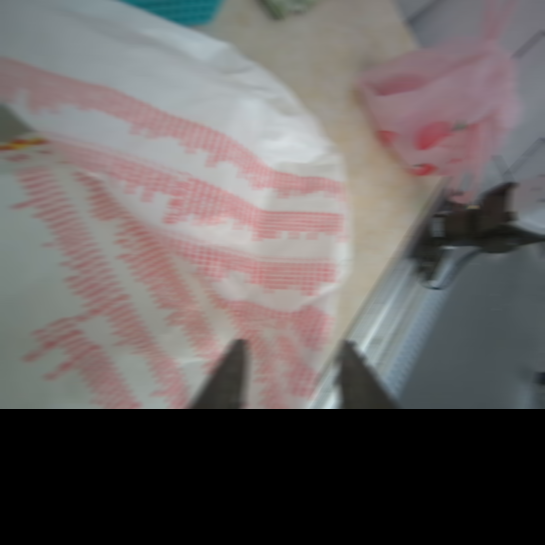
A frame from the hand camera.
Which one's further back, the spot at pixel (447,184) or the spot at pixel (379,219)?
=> The spot at pixel (447,184)
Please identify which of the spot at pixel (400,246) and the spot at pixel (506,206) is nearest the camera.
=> The spot at pixel (506,206)
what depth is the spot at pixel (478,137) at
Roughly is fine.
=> 0.34 m
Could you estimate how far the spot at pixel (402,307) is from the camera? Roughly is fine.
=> 0.37 m
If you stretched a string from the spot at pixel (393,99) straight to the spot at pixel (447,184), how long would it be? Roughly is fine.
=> 0.24 m
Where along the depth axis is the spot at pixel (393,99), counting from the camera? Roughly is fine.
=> 0.35 m
